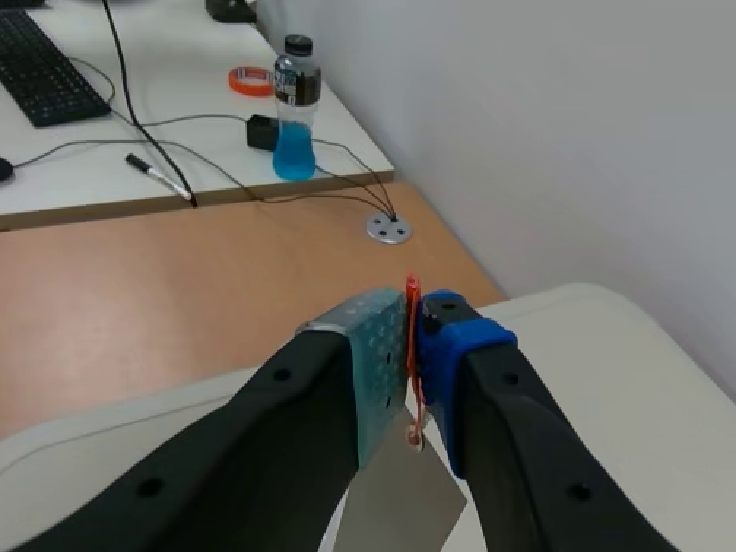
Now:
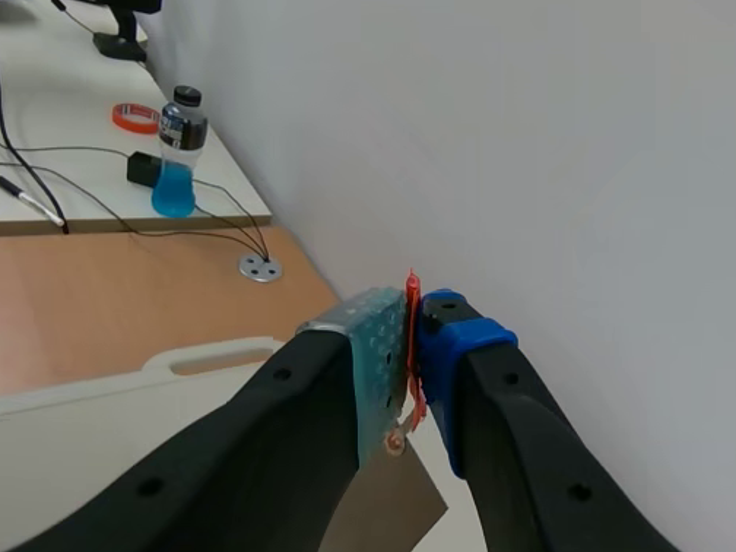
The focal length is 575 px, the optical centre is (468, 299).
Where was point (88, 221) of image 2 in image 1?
[214, 192]
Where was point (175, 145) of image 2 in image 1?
[291, 101]
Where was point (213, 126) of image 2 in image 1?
[328, 81]
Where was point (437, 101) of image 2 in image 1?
[585, 9]
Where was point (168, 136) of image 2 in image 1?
[283, 92]
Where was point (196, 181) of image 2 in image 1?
[315, 140]
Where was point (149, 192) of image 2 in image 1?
[270, 156]
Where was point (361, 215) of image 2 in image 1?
[495, 160]
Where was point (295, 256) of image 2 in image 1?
[423, 212]
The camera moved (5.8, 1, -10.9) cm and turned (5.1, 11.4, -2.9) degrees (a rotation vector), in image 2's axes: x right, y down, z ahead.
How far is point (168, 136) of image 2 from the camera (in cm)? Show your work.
Match in image 1: (283, 92)
Lens distortion: small
With the camera's turn undone = (283, 92) rotated by (-5.1, -11.4, 2.9) degrees = (165, 121)
Disparity in y = 121 - 136 = -15 px
Pixels from centre = 121 - 299 = -178 px
Depth = (focal length × move down - pixels from centre × move ahead) / disparity = (575 × 1 - (-178) × (-10.9)) / (-15) = (575 - 1940.2) / (-15) = -1365.2 / (-15) = 91.0 cm
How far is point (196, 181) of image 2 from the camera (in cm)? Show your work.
Match in image 1: (315, 140)
Lens distortion: small
With the camera's turn undone = (315, 140) rotated by (-5.1, -11.4, 2.9) degrees = (197, 173)
Disparity in y = 173 - 181 = -8 px, too small to triangulate
Estimated depth ≈ 109.5 cm
